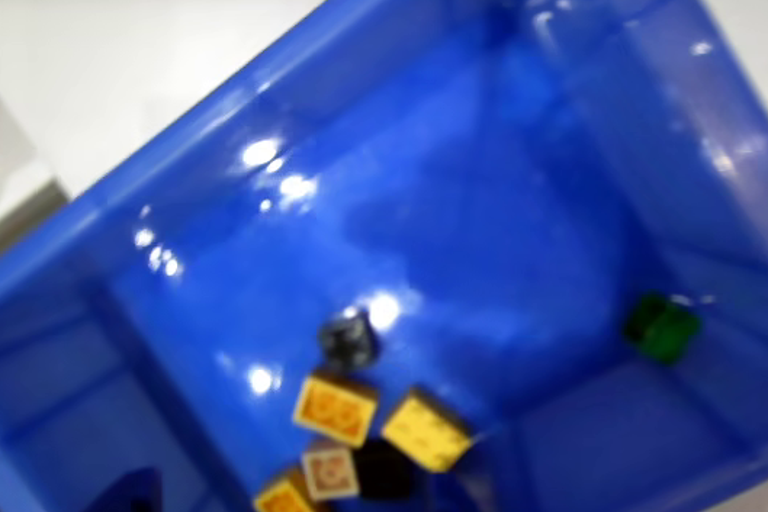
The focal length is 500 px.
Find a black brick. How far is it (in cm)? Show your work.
Position in the image: (381, 469)
Opposite edges: (356, 470), (417, 470)
Span in pixels = 417 - 356 = 61 px
Actual span ≈ 2.2 cm
Depth = focal length × actual span / span in pixels = 500 × 2.2 / 61 = 18.0 cm
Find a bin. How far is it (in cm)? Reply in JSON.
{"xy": [700, 131], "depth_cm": 10.8}
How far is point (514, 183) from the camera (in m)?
0.177
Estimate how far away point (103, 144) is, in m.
0.206
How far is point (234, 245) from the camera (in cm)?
19.5
